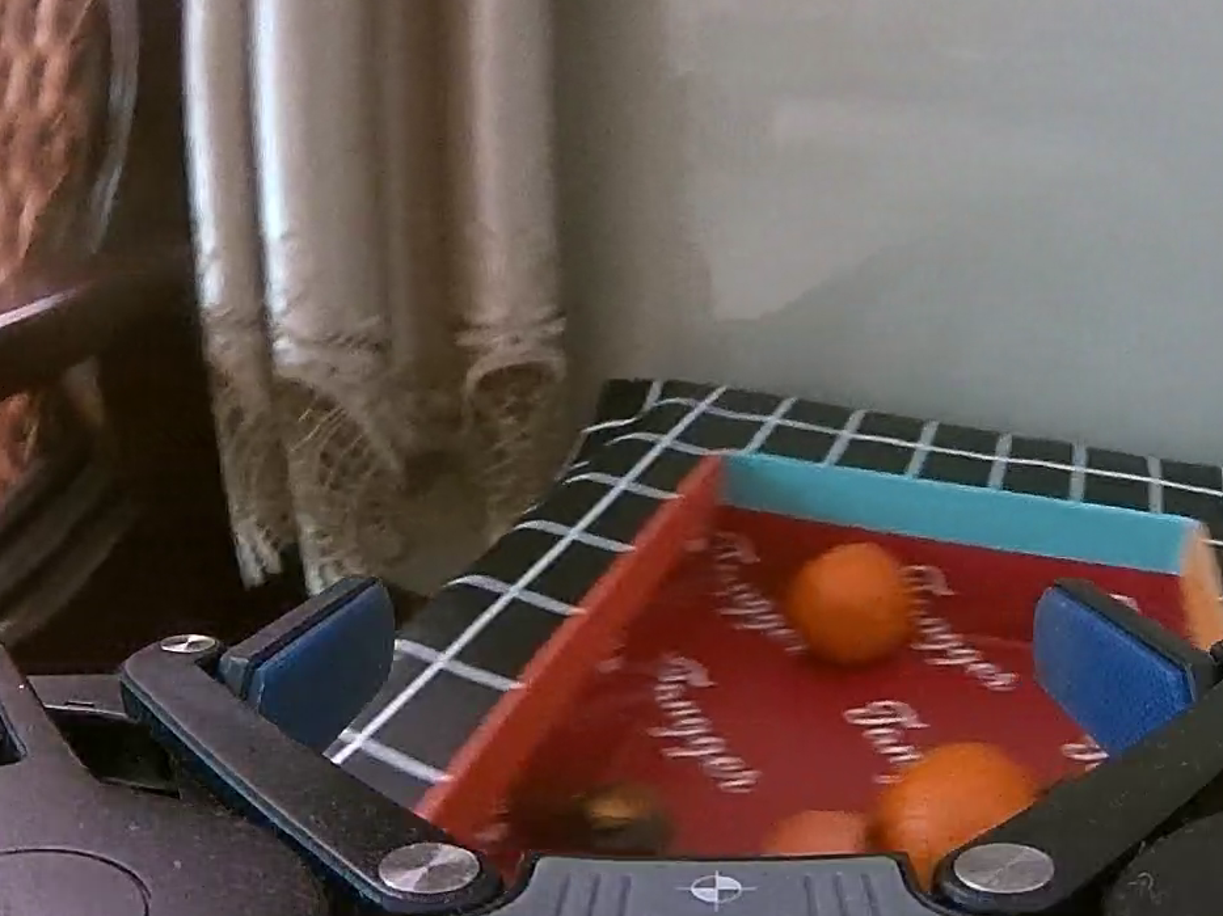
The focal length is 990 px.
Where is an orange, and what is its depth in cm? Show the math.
Pixel: (852, 612)
Edge pixels: (798, 632), (904, 579)
Apparent size = sqrt((904 - 798)**2 + (632 - 579)**2) = 119 px
Real size ~ 3.7 cm
Depth = focal length * real size / apparent size = 990 * 3.7 / 119 = 30.8 cm
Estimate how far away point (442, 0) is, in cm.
50.6
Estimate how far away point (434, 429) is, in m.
0.576
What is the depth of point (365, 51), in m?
0.476
